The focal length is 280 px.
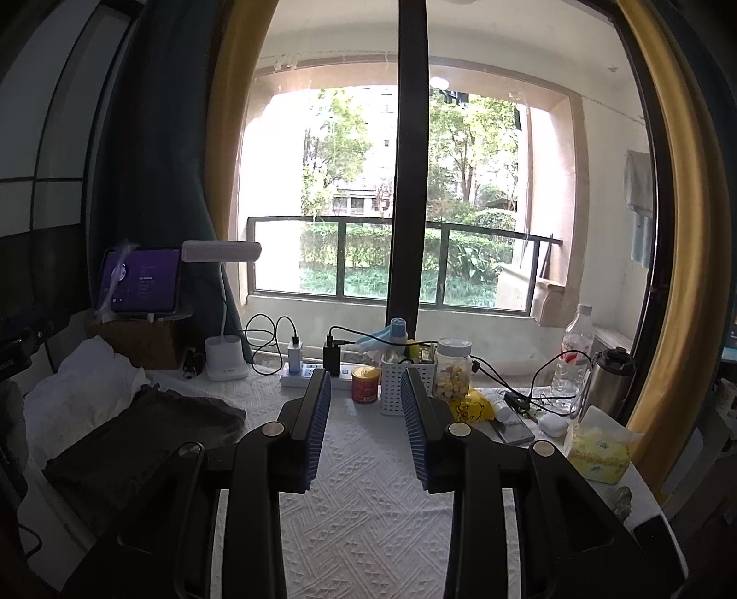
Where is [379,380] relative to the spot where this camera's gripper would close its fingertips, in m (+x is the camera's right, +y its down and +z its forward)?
(0.027, 0.124, 0.429)

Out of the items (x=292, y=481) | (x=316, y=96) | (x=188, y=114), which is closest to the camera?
(x=292, y=481)

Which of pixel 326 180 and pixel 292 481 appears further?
pixel 326 180

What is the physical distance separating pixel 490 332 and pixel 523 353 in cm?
30.9

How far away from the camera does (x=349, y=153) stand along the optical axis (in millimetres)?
1492

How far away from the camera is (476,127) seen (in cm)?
154.5

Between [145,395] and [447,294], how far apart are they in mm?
2006

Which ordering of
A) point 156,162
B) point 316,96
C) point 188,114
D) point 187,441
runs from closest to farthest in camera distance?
1. point 187,441
2. point 188,114
3. point 156,162
4. point 316,96

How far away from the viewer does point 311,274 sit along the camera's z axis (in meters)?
1.84

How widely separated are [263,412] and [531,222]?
86.27 inches

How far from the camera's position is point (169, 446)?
33.0 centimetres

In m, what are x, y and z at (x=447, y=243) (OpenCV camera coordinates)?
(0.594, -0.415, 1.986)

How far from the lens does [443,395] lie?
19.44 inches

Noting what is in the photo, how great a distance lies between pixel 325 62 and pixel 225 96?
1.32m

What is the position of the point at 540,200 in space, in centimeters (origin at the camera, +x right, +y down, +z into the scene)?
(133.7, -76.8, 178.3)

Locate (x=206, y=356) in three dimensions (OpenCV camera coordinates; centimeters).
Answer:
(-40.3, 14.0, 63.1)

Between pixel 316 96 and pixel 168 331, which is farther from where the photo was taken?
pixel 316 96

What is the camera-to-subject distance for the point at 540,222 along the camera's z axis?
184.9 centimetres

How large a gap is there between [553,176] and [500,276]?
0.94 m

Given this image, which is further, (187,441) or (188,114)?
(188,114)

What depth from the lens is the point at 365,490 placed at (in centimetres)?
33.5

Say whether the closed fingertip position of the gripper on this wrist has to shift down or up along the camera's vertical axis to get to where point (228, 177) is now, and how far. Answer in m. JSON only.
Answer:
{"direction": "up", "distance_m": 0.313}

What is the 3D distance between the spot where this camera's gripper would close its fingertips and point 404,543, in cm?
28.0

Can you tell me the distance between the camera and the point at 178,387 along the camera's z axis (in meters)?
0.50

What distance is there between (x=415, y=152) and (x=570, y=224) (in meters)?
1.86

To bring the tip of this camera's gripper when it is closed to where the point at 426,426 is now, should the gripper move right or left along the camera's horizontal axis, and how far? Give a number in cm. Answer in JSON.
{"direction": "right", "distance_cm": 1.8}

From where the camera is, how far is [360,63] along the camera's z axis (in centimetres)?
125.3
